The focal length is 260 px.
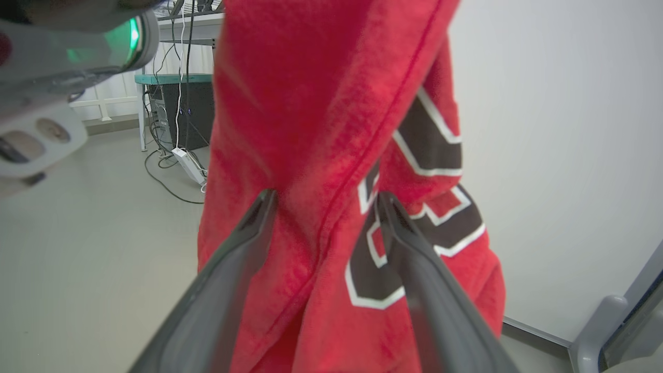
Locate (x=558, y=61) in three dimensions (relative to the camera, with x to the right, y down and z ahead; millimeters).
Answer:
(410, -220, 428)

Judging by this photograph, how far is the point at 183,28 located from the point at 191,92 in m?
0.723

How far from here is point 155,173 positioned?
4.779 feet

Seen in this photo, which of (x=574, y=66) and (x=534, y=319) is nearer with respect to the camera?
(x=574, y=66)

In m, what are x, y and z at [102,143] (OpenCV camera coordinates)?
(-1.749, -0.325, 1.897)

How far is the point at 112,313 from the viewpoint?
0.661 metres

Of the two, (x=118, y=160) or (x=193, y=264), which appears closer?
(x=193, y=264)

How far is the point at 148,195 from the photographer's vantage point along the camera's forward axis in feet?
4.045

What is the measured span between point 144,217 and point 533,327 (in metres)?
1.393

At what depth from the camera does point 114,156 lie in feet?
5.461

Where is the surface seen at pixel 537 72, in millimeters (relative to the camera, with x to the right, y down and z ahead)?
(386, -209, 448)

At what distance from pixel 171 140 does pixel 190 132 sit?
6.85 inches

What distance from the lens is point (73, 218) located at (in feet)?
3.368

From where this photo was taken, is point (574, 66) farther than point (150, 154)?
No

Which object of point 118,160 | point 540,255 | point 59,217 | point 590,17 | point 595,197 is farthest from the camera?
point 118,160

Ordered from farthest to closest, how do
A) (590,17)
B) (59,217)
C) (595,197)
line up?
(59,217) → (595,197) → (590,17)

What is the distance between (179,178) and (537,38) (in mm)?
1562

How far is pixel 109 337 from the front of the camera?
0.600 meters

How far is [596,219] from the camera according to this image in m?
0.471

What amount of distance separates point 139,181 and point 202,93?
2.647ft

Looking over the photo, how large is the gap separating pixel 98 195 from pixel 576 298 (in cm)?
182.9

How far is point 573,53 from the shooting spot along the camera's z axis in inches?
16.29

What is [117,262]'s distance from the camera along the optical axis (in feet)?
2.706
